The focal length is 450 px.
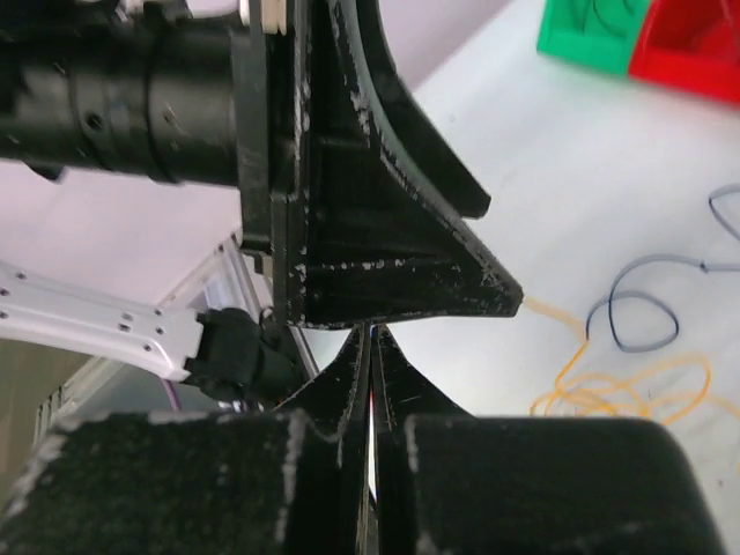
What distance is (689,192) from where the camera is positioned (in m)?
0.402

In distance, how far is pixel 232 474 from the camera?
3.1cm

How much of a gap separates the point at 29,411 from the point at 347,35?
46.11 inches

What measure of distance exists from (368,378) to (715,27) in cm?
56.3

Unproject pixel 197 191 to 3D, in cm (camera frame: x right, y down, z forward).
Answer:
(-26.9, -13.5, 67.9)

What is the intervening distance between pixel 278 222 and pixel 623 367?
0.348 metres

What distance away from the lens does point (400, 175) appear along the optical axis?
130 mm

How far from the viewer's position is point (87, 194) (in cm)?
61.1

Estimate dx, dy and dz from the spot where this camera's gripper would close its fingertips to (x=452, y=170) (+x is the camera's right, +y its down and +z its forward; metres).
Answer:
(0.039, -0.071, 0.073)

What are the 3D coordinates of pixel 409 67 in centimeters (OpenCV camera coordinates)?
(5.3, -32.5, 68.5)

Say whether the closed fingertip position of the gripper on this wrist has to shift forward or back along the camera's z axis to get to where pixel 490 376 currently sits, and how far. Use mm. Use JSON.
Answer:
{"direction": "forward", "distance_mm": 280}

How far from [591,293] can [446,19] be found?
18.75 inches

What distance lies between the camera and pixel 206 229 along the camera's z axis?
2.401 feet

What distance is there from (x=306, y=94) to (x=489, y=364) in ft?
1.217

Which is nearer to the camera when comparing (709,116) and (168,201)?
(709,116)

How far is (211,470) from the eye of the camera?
3.1cm

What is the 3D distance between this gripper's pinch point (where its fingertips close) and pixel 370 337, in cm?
2.1

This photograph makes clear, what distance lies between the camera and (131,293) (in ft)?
2.479

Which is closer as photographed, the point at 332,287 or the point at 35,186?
the point at 332,287

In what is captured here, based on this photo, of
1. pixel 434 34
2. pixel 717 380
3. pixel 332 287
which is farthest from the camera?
pixel 434 34

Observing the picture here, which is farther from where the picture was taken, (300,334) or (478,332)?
(300,334)

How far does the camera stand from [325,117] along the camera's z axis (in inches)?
4.72

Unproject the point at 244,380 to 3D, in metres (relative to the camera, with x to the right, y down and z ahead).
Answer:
(-0.132, 0.101, 0.454)

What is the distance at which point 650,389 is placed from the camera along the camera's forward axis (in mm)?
356

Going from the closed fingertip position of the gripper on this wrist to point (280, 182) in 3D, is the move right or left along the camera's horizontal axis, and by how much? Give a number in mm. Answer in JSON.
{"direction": "left", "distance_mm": 26}

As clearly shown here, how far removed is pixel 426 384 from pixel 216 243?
0.729 metres

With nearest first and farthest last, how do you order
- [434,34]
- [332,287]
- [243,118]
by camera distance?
[243,118] → [332,287] → [434,34]
